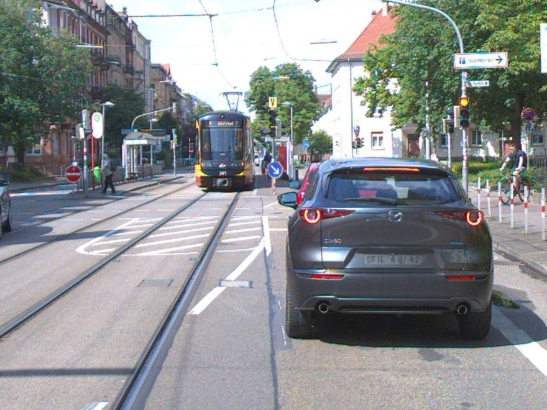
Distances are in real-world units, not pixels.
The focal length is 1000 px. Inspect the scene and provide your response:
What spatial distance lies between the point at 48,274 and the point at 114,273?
0.90 metres

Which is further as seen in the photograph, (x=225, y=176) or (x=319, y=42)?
(x=319, y=42)

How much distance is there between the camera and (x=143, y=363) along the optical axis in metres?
7.64

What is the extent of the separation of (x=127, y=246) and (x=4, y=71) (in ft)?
163

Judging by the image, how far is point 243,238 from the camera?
63.2 feet

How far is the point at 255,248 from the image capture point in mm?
17384

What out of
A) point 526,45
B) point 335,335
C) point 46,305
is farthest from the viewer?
point 526,45

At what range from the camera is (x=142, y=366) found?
759cm

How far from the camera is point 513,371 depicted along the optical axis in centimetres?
743

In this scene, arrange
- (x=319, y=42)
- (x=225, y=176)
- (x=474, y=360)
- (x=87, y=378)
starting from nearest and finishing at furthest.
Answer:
(x=87, y=378)
(x=474, y=360)
(x=225, y=176)
(x=319, y=42)

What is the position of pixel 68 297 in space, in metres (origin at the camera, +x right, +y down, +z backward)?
(-2.27, 0.98, -11.38)

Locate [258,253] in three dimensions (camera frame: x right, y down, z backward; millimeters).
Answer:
(-239, 750, -16364)

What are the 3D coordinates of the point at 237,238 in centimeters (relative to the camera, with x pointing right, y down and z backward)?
(-68, 61, -1922)

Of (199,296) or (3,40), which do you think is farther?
(3,40)

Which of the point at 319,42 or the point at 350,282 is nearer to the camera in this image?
the point at 350,282

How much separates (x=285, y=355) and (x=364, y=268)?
0.91 meters

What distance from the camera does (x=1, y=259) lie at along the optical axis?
53.3 feet

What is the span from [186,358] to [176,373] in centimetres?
42

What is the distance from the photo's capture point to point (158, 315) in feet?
32.6

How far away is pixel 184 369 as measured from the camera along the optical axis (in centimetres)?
748

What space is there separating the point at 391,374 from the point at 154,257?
28.5ft

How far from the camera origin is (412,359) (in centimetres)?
775

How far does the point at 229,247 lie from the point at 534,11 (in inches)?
827
